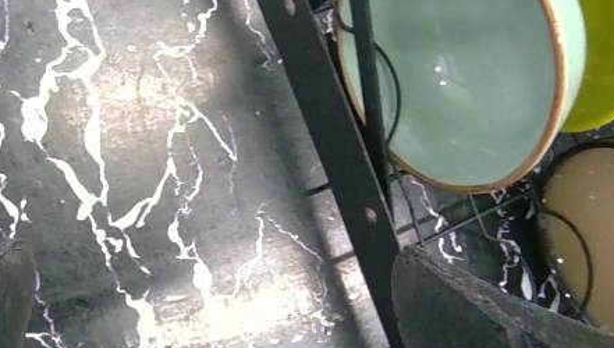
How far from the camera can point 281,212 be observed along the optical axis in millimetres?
308

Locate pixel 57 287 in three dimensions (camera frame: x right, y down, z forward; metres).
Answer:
(-0.117, 0.053, 0.269)

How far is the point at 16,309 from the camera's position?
0.417ft

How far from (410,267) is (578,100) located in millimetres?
181

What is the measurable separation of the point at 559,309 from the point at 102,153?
0.267m

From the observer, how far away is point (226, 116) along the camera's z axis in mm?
301

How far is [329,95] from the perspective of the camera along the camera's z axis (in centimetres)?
25.8

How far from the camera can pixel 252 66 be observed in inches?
12.07

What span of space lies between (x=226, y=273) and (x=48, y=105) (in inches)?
4.68

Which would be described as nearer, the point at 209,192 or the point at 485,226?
the point at 209,192

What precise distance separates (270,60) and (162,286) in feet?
0.413

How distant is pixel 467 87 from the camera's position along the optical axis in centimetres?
28.0

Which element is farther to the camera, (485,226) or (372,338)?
(485,226)

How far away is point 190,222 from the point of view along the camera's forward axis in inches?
11.50

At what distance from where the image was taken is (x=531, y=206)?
0.356m

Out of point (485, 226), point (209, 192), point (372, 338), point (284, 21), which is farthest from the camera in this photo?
point (485, 226)

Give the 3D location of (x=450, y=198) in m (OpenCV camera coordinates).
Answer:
(0.076, 0.013, 0.341)

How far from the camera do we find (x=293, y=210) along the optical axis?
31.0 cm

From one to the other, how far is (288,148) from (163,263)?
0.283 feet

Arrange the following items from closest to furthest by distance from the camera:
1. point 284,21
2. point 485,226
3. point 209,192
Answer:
1. point 284,21
2. point 209,192
3. point 485,226

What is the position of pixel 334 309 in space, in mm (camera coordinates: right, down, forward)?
(13, 70, 316)

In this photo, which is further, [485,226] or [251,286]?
[485,226]

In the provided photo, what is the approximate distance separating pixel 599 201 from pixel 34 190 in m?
0.277
